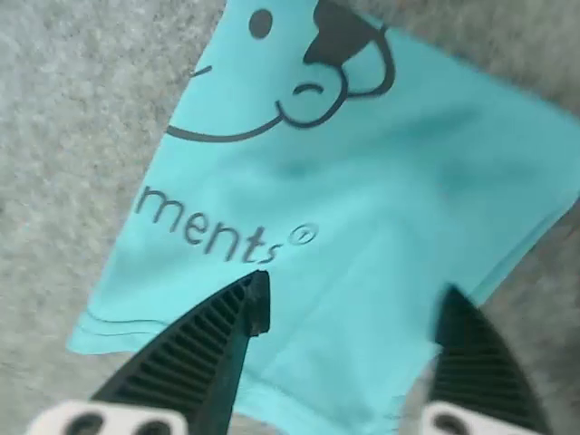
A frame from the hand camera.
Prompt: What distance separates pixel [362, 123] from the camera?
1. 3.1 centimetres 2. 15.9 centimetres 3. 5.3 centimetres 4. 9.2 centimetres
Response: 2. 15.9 centimetres

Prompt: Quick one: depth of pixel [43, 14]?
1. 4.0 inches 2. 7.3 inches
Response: 2. 7.3 inches

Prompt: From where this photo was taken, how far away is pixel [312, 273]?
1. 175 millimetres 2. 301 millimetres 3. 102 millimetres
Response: 1. 175 millimetres

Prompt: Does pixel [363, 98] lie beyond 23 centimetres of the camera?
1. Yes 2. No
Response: 2. No

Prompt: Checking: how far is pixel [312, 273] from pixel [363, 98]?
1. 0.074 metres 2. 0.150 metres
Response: 1. 0.074 metres

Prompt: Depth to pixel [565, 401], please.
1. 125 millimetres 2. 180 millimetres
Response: 2. 180 millimetres

